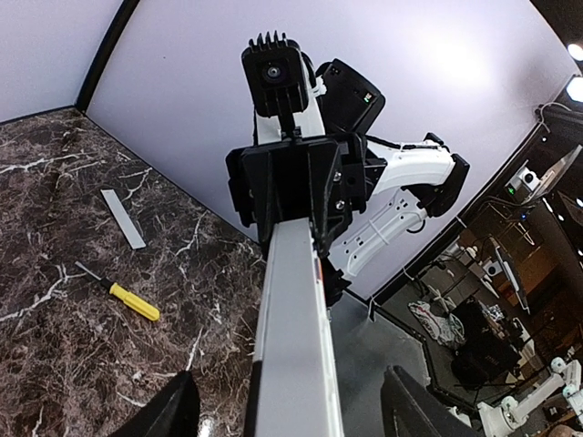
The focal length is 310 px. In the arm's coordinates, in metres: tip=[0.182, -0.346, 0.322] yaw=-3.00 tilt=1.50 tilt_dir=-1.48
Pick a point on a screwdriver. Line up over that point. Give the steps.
Screwdriver: pixel (128, 298)
Going straight down, the gripper lands at: (291, 385)
Gap right in the image ≈ -0.070 m
Gap up in the image ≈ 0.242 m
Image right, in the arm's axes = (cos(yaw), sin(yaw)) = (cos(-3.00), sin(-3.00)) = (-0.990, -0.141)
Image up, in the arm's axes = (-sin(yaw), cos(yaw)) = (0.141, -0.990)
Move = gap right * image right + gap up * image up = -0.070 * (-0.990, -0.141) + 0.242 * (0.141, -0.990) = (0.103, -0.230) m
Goal = tip + move = (0.182, -0.346) + (0.103, -0.230) = (0.285, -0.576) m
Length of the move = sqrt(0.103^2 + (-0.230)^2) = 0.252 m
Already lined up (within 0.02 m)? 0.252 >= 0.02, so no
